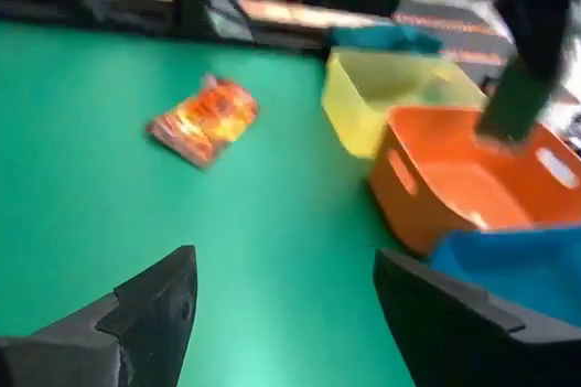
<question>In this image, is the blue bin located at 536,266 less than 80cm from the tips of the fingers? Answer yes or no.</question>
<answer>yes</answer>
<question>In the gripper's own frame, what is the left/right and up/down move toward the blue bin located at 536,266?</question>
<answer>right 26.9cm and down 12.9cm</answer>
